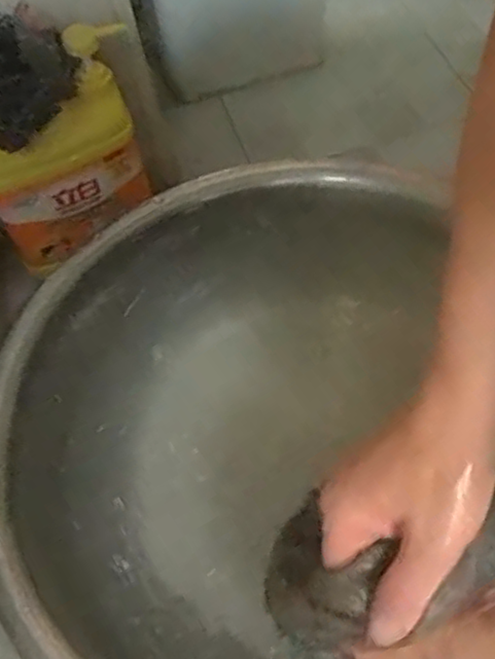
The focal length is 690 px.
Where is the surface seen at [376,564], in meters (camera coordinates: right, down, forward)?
(0.059, 0.107, 0.320)

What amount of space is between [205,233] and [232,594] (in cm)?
29.3

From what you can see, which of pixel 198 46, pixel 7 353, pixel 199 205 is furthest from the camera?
pixel 198 46

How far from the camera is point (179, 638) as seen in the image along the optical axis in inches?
18.98

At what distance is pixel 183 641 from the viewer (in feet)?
1.577

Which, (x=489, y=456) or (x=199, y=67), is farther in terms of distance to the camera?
(x=199, y=67)

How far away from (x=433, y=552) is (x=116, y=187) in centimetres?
48.5

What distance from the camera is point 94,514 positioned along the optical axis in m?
0.543

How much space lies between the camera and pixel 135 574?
51.4 centimetres

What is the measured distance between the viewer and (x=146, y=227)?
1.929ft

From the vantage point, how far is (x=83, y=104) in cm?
58.9

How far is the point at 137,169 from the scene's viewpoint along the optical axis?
2.201ft

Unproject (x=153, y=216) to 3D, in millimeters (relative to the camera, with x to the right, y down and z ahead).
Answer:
(-79, -97, 591)

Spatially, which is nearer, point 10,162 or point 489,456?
point 489,456

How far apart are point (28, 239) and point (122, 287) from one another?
0.129 metres

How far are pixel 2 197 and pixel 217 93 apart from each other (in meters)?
0.399

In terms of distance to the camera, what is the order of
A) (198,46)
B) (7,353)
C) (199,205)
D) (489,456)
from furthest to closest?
(198,46), (199,205), (7,353), (489,456)

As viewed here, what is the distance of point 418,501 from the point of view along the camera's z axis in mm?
300

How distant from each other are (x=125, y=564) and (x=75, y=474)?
0.082 metres

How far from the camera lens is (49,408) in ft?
1.853

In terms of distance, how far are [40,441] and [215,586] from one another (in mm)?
174

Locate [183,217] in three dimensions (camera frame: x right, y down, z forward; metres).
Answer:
(-0.055, -0.098, 0.599)
